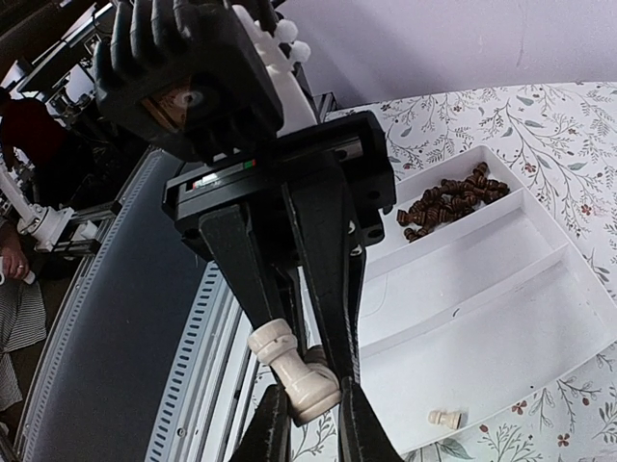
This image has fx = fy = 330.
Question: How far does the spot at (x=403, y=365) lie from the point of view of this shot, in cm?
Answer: 28.0 cm, roughly.

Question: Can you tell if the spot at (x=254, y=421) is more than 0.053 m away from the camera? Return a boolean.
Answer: true

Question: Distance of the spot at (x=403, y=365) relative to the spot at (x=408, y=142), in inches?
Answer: Roughly 12.2 in in a straight line.

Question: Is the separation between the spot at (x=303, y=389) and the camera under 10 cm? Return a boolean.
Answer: true

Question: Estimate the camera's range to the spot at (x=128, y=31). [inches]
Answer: It's about 2.0 in away.

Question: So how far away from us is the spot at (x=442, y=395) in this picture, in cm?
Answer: Estimated at 24.9 cm.

